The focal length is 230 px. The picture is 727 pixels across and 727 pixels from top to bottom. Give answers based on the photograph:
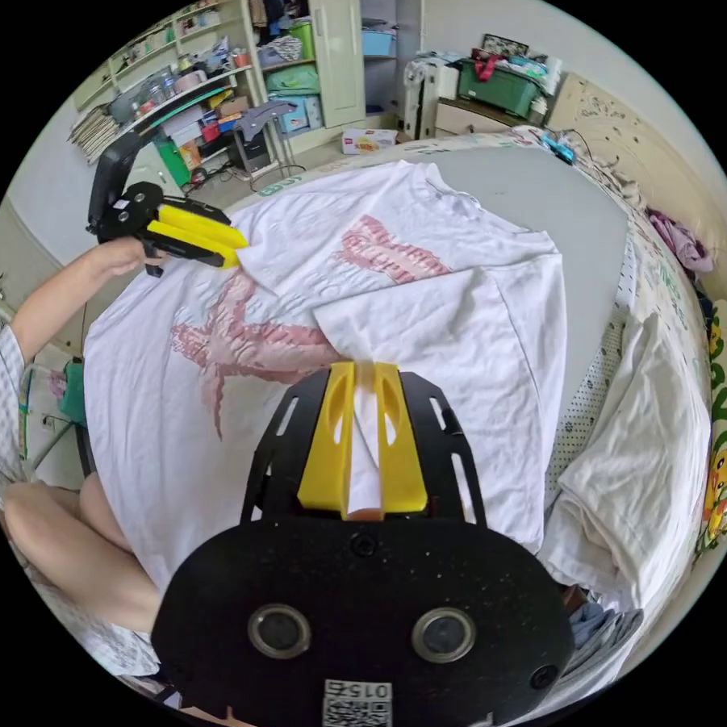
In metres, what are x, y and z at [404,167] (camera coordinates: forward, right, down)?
(0.306, 0.069, -0.340)

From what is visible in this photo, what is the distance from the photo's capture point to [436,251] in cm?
22.5

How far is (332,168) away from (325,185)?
12.2 centimetres

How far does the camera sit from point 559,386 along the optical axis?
0.556ft

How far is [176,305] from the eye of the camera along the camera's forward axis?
207mm

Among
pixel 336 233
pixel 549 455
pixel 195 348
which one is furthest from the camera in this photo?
pixel 336 233

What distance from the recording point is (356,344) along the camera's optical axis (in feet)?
0.610

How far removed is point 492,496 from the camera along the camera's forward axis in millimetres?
140

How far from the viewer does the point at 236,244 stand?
0.700ft

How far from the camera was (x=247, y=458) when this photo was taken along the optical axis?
0.513 feet

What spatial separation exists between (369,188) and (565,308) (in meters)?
0.308

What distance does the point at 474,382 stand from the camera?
0.172 m

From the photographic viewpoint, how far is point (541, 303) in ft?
0.654

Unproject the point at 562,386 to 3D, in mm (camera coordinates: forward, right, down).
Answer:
(174, 200, 21)

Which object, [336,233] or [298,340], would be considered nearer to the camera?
[298,340]

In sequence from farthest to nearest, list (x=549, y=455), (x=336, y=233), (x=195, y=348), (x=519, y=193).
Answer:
(x=519, y=193), (x=336, y=233), (x=195, y=348), (x=549, y=455)

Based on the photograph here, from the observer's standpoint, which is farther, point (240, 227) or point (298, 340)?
point (240, 227)

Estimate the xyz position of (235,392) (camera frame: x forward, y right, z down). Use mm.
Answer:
(173, -108, 24)

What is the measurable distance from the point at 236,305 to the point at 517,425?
278 millimetres

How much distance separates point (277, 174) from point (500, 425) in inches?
73.83

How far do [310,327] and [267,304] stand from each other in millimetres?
52

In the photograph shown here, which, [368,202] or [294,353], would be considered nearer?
[294,353]

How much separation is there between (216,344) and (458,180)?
43.7 centimetres
